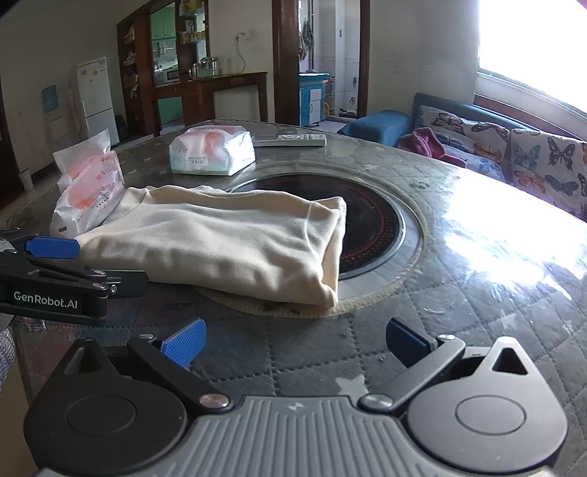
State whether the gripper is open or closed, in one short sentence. The gripper is open.
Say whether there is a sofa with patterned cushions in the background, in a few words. Yes, there is.
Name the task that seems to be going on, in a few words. Possibly folding or wiping with a cloth
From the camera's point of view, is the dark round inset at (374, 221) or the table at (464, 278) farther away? The dark round inset is further.
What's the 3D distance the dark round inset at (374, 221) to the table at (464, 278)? My estimate is 124 millimetres.
